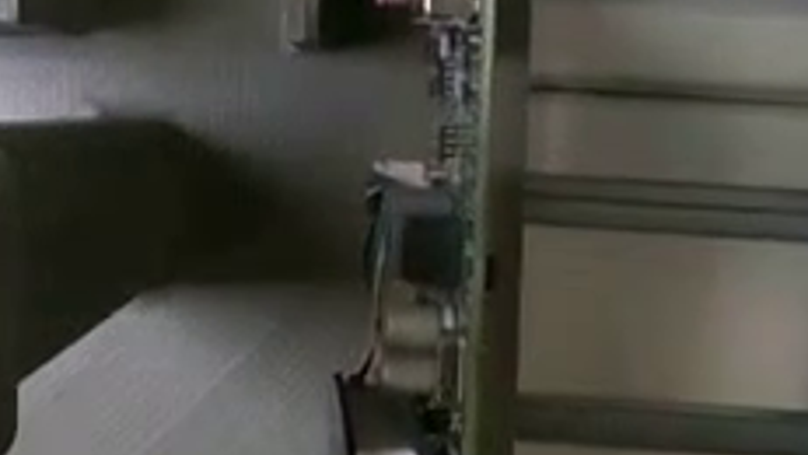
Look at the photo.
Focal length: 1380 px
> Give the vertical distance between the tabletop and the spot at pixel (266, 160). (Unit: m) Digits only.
0.000
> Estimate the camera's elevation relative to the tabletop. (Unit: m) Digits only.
0.245
